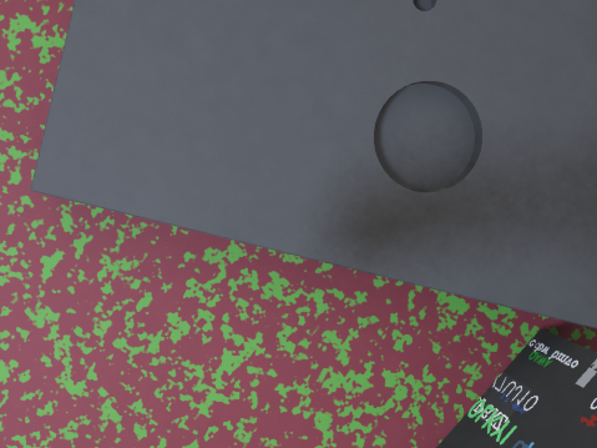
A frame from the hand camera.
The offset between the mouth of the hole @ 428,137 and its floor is 6 millimetres.
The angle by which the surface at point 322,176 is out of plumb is 90 degrees.
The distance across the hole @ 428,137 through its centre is 38 millimetres.
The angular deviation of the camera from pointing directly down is 9 degrees.
